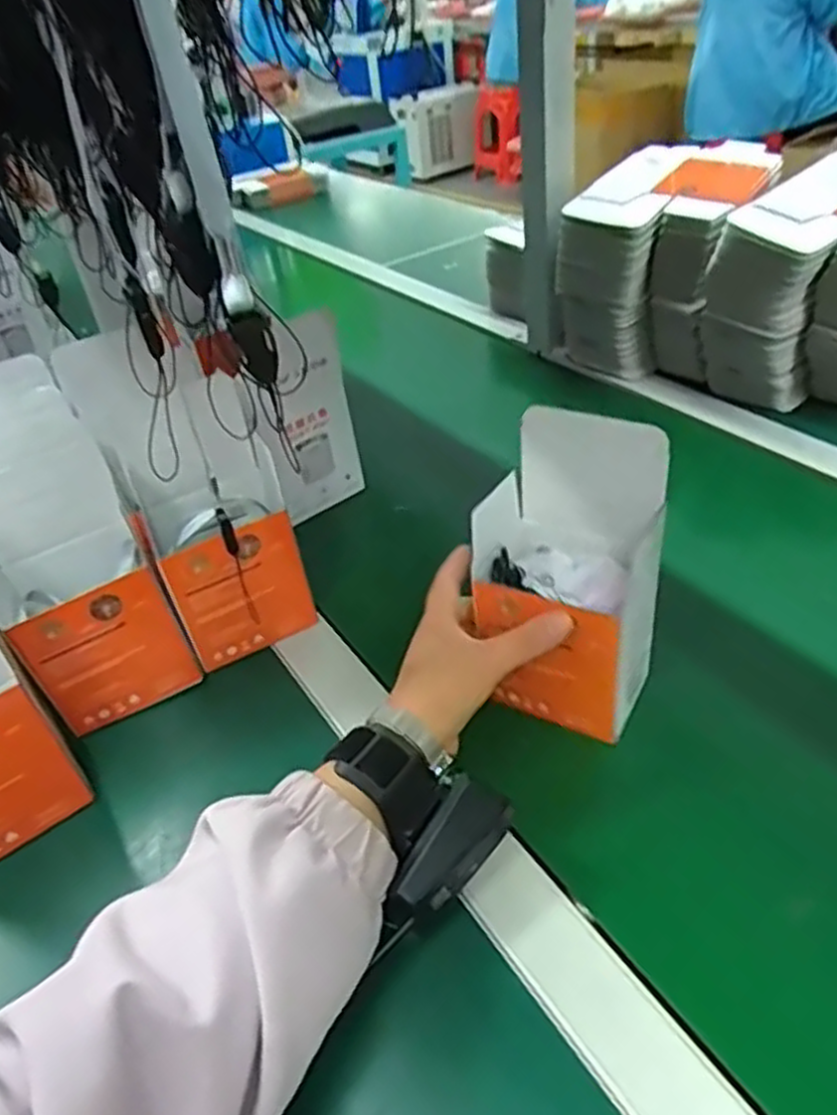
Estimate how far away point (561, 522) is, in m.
0.397
